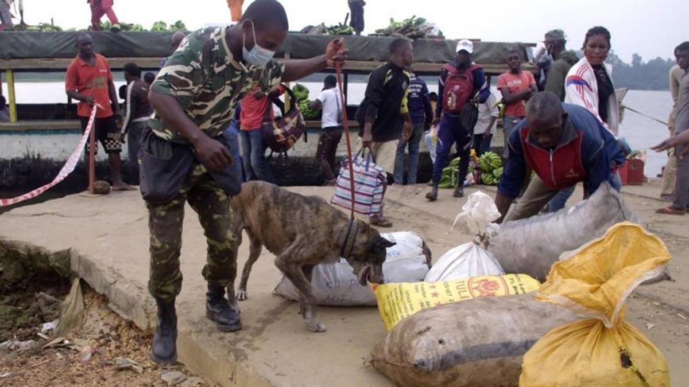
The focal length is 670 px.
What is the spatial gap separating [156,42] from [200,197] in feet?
27.1

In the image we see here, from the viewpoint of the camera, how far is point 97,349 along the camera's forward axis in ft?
15.0

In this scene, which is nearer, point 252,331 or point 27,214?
point 252,331

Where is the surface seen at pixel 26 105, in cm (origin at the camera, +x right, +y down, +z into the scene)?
(-687, -191, 1459)

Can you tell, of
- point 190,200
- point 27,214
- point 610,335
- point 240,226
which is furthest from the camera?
point 27,214

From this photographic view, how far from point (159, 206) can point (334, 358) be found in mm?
1218

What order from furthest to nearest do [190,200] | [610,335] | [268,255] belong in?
[268,255]
[190,200]
[610,335]

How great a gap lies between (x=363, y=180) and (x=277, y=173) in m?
6.42

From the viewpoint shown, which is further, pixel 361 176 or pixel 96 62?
pixel 96 62

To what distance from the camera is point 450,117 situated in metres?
8.55

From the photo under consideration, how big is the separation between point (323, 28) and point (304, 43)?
1349mm

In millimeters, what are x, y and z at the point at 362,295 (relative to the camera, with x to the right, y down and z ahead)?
(115, 650, 4289)

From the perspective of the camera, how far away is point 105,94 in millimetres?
8820

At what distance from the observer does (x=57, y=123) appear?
1143cm

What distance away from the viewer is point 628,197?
9.20 m

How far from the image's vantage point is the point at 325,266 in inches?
168

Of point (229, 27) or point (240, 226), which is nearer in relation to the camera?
point (229, 27)

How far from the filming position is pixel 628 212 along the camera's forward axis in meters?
3.86

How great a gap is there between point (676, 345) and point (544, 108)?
1.51 meters

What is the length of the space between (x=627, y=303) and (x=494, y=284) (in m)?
1.33

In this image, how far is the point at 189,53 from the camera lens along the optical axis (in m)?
3.36

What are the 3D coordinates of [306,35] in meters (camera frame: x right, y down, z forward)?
(-0.65, -2.71, 11.59)

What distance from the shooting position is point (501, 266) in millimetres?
4215
